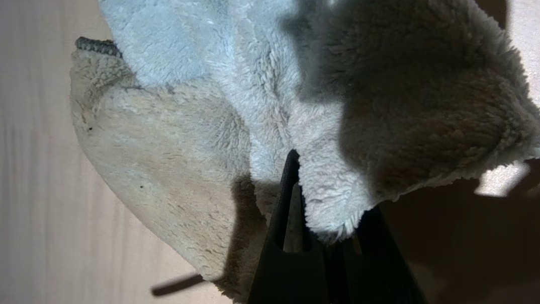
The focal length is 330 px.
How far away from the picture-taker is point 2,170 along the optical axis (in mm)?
205

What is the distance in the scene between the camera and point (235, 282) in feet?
0.49

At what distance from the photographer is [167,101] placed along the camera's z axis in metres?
0.15

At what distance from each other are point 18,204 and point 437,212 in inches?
9.27

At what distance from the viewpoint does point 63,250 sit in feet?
0.67

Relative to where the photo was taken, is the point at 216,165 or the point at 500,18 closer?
the point at 500,18

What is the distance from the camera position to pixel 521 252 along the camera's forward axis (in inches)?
4.57

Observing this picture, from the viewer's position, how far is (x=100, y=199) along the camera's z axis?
0.18 meters

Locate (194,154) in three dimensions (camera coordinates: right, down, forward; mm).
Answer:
(-34, 1, 150)

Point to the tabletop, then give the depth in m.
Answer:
[22,183], 0.202 m

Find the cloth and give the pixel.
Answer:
(279, 108)

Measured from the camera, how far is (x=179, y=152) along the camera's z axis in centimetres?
15.1

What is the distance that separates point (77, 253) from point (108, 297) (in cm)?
3.3

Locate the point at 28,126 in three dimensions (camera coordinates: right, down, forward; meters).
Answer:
(-0.134, -0.014, 0.190)

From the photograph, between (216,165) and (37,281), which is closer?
(216,165)

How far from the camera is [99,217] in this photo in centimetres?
18.7

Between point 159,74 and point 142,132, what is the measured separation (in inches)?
1.06

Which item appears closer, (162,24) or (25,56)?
(162,24)
